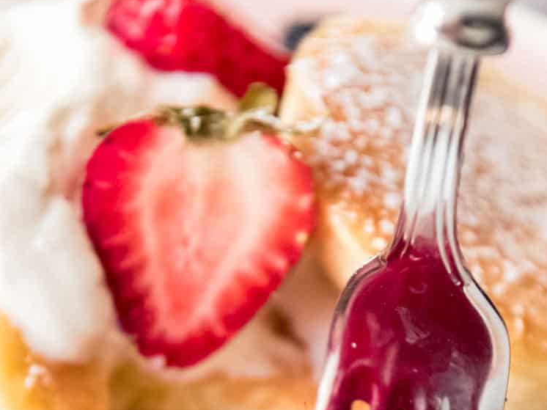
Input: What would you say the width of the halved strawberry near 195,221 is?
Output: around 3.0 cm
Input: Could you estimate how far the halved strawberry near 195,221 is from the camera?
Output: around 26.8 cm
